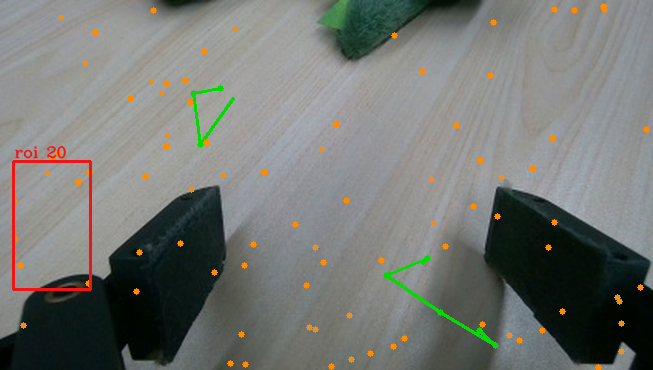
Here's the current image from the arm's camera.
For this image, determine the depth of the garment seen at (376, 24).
Approximately 13.7 cm

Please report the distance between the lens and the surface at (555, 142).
Approximately 12.3 cm

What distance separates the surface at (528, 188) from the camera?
Approximately 11.4 cm

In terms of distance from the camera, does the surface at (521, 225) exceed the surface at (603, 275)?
Yep

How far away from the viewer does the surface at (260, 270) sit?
Approximately 10.1 cm

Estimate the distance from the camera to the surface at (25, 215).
Approximately 10.9 cm

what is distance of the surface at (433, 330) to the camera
Approximately 9.3 cm

